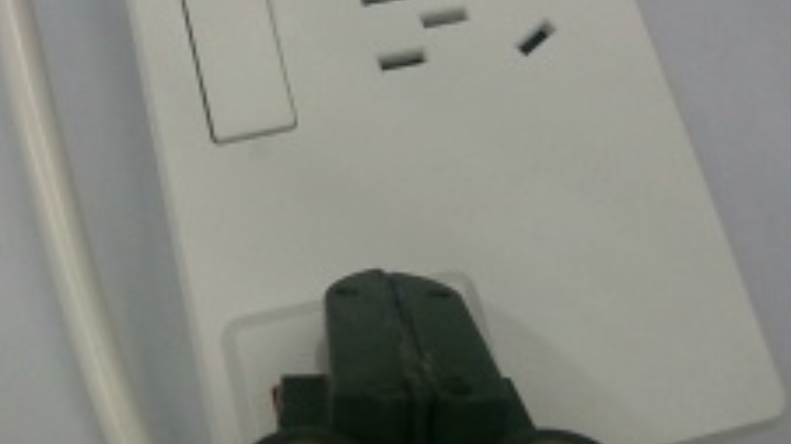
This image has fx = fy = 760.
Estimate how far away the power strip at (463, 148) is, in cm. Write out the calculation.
Physical size ≈ 8.3 cm
Edges: (168, 205), (677, 107)
Size in pixels = √((677 − 168)² + (205 − 107)²) = 518 px
Depth = focal length × physical size ÷ size in pixels = 760 × 8.3 ÷ 518 = 12.2 cm
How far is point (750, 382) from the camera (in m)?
0.11
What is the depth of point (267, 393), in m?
0.10
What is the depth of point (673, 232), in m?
0.12
